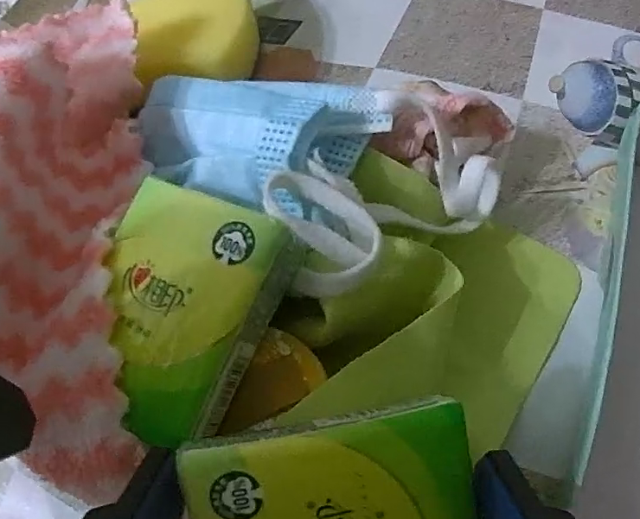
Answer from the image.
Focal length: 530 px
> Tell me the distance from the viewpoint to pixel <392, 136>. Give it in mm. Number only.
154
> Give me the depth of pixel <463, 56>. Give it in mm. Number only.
211
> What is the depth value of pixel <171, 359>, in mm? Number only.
123
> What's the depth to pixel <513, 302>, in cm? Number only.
15.7
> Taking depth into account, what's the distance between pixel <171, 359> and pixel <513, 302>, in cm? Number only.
10.2
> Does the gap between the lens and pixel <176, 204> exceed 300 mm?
no
